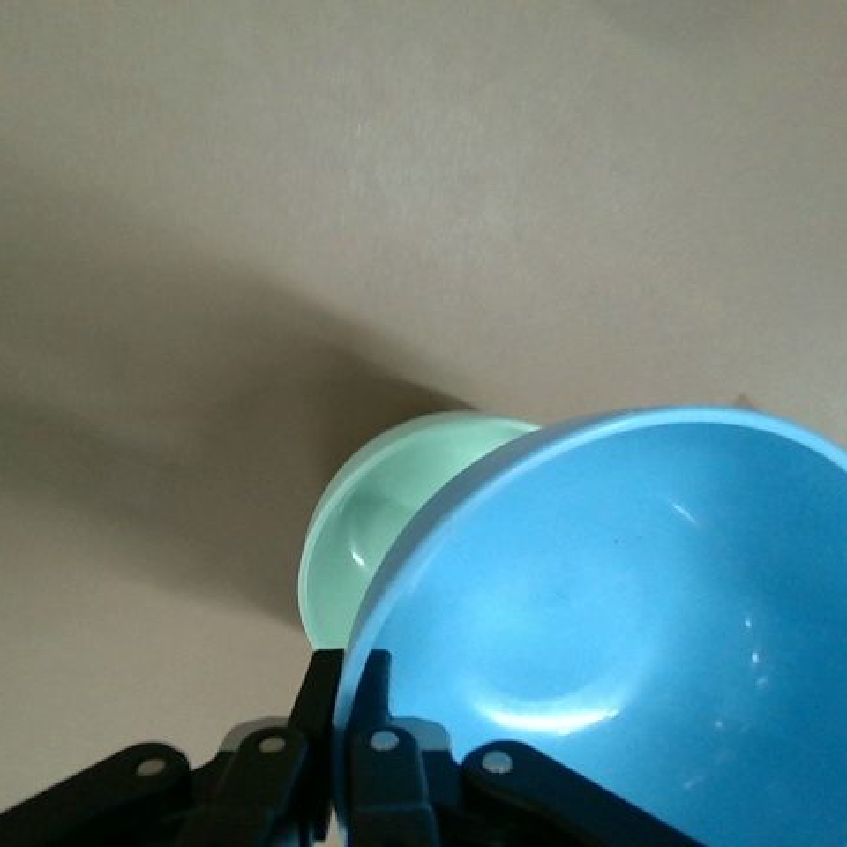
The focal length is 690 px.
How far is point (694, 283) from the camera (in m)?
0.318
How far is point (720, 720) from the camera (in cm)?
17.5
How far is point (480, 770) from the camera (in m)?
0.107
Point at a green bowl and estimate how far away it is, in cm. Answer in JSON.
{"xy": [404, 466], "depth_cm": 28.7}
